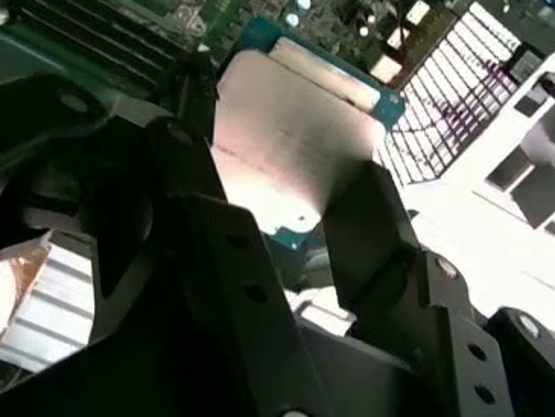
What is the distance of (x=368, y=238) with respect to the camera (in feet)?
0.474

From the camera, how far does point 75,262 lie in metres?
0.498

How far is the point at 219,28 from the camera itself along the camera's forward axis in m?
0.368

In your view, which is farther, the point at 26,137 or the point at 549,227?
the point at 549,227

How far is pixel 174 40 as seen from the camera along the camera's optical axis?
14.56 inches

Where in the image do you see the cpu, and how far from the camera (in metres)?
[304,110], 0.148 metres

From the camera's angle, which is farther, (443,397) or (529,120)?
(529,120)

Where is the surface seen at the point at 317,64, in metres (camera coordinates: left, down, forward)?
(-0.009, -0.034, 0.143)

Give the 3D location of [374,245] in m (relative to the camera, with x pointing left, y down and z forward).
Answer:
(-0.022, 0.008, 0.141)

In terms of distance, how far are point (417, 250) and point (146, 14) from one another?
0.282 m

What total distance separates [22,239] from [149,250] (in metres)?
0.025

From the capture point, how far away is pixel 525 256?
513mm

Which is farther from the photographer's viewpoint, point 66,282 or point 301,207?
point 66,282

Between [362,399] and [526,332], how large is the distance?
0.048 m

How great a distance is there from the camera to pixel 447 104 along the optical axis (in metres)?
0.297

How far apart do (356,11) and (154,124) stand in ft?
0.920

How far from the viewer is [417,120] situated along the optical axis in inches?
12.47

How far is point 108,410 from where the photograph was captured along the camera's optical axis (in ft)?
0.213
